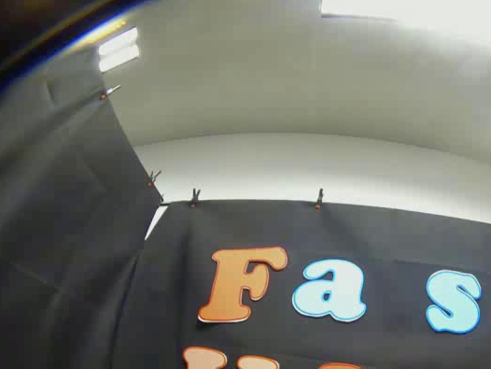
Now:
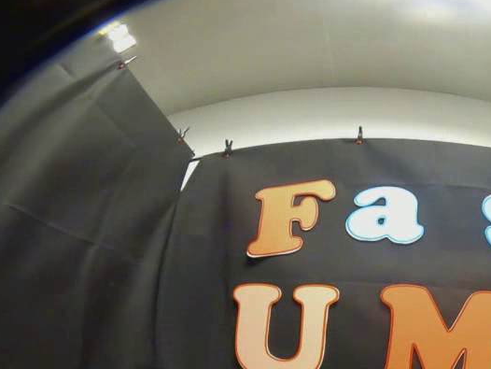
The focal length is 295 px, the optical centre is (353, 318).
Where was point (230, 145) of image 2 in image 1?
[197, 194]
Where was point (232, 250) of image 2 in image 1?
[186, 309]
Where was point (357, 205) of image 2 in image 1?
[305, 277]
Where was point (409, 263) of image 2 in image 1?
[348, 342]
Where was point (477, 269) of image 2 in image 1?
[413, 349]
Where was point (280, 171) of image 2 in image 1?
[238, 232]
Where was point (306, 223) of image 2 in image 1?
[256, 293]
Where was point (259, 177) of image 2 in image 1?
[218, 236]
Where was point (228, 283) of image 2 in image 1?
[180, 341]
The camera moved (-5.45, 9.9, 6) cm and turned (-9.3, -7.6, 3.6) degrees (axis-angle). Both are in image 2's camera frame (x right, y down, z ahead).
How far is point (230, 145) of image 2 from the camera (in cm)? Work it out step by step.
Same point in image 1: (197, 194)
Lens distortion: too large to triangulate
Estimated depth ≈ 105.2 cm
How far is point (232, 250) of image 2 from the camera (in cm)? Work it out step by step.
Same point in image 1: (186, 309)
Lens distortion: too large to triangulate
Estimated depth ≈ 84.5 cm
